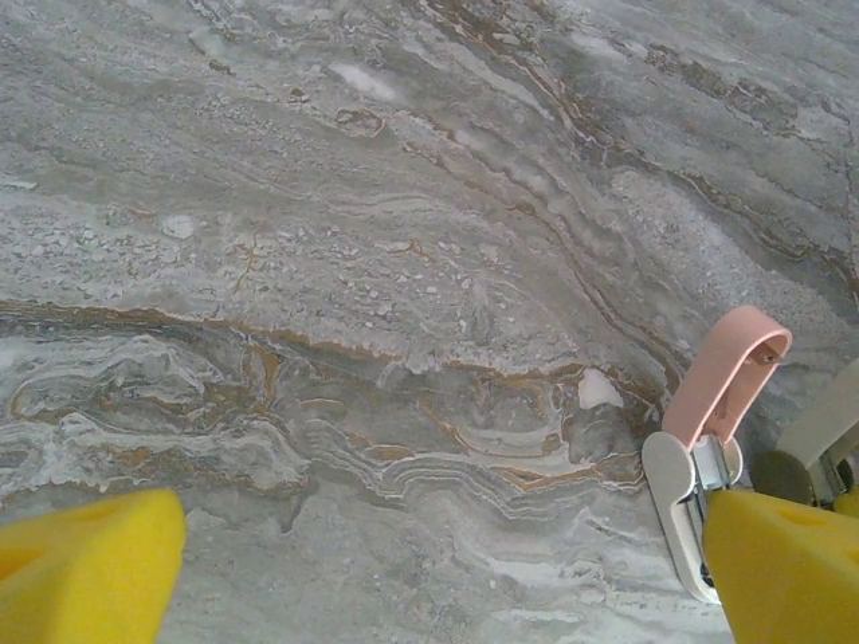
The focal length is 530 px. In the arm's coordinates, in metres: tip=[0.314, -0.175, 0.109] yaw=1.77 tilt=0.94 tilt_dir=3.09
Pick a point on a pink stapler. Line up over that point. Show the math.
Pink stapler: at (690, 459)
Spot straight below the gripper: (355, 546)
Error right in the image ≈ 0.118 m
Error up in the image ≈ 0.030 m
Image right, in the arm's axes = (cos(yaw), sin(yaw)) = (cos(1.77), sin(1.77)) = (-0.198, 0.980)
Image up, in the arm's axes = (-sin(yaw), cos(yaw)) = (-0.980, -0.198)
Move = error right × image right + error up × image up = 0.118 × (-0.198, 0.980) + 0.030 × (-0.980, -0.198) = (-0.053, 0.110) m
Target = tip + move = (0.314, -0.175) + (-0.053, 0.110) = (0.261, -0.065) m
Length of the move = √((-0.053)² + 0.110²) = 0.122 m
Lined up before the move (within 0.02 m)? 0.122 ≥ 0.02, so no
